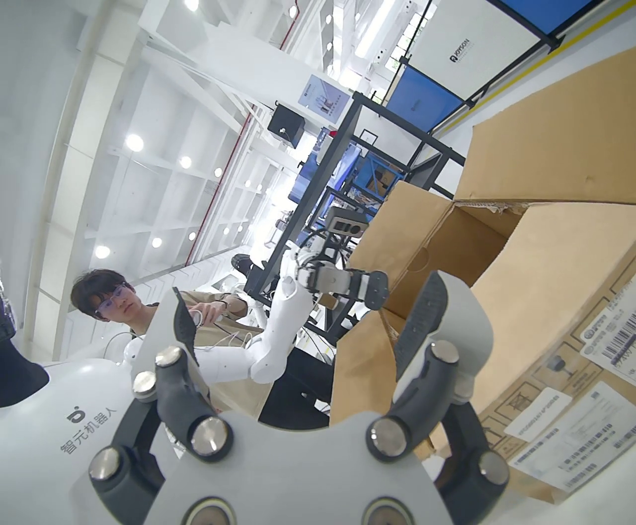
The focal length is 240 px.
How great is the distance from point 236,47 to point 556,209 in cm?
353.3

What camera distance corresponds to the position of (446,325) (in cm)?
7.6

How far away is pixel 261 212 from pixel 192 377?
19.418 feet

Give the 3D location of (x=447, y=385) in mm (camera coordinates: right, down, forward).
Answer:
(39, 36, 66)

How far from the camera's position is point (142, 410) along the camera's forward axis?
0.070 meters

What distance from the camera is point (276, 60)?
8.587ft

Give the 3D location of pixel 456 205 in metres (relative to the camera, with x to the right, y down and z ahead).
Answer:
(0.251, -0.090, 0.404)

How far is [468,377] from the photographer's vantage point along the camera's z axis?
75mm

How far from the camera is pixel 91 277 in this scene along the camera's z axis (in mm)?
1151

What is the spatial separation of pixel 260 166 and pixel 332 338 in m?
5.314

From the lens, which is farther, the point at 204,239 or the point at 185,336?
the point at 204,239

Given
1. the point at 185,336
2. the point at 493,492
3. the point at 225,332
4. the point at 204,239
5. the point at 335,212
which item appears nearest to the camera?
the point at 493,492

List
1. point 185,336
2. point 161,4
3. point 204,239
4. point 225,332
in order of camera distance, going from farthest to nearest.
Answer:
point 204,239, point 161,4, point 225,332, point 185,336

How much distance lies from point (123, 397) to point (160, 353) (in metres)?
0.424

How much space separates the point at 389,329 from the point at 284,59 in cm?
326.4

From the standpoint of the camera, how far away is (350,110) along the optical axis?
2.571ft

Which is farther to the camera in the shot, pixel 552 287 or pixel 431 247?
pixel 431 247

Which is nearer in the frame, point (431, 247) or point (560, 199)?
point (560, 199)

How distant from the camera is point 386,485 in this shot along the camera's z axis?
0.162 ft

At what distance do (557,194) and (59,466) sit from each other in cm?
59.1

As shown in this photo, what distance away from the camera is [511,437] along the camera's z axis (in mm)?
175

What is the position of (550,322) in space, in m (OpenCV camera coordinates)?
(0.168, 0.045, 0.157)

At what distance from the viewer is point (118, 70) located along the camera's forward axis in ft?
6.798
